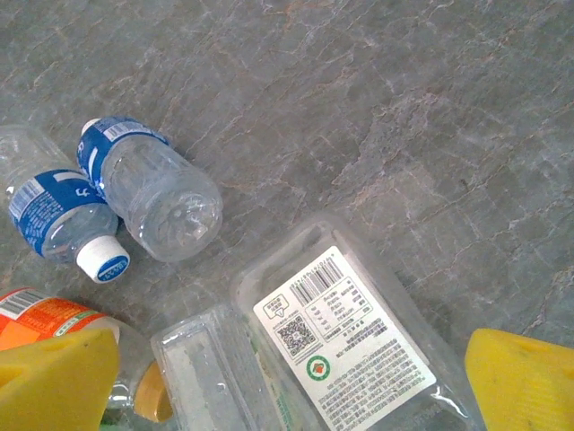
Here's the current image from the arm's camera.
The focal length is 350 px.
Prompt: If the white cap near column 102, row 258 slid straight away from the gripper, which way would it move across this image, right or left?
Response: left

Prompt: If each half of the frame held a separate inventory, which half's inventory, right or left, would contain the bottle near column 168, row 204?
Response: left

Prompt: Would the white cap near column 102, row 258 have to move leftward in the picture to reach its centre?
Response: no

